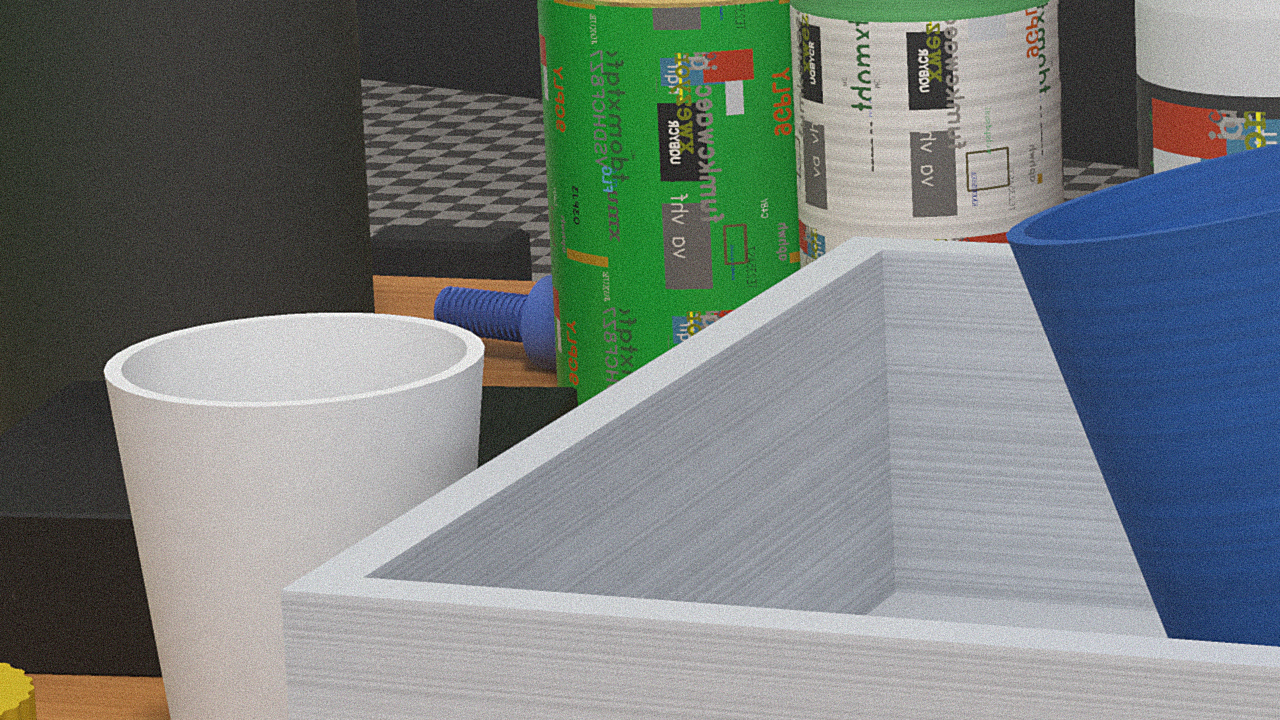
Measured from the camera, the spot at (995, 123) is 47 in away.
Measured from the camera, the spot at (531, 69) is 197 in away.
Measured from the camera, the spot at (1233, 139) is 45 in away.
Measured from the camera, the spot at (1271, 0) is 45 in away.
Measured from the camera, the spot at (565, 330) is 50 in away.
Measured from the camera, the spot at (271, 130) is 50 in away.
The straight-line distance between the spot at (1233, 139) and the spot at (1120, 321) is 11 in.
